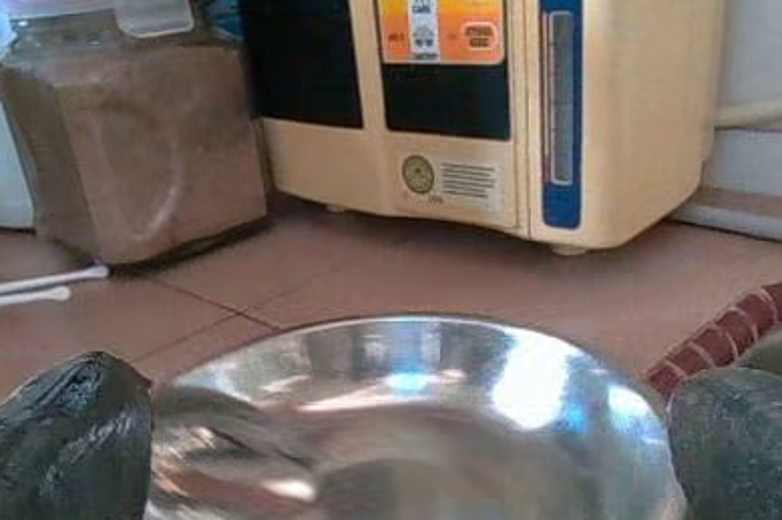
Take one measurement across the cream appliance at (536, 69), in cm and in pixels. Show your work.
Physical span ≈ 23.4 cm
Edge pixels: (254, 69), (718, 69)
Apparent span = 718 - 254 = 464 px
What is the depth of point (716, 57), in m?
0.384
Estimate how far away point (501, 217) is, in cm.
36.4
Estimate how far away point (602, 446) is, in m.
0.229
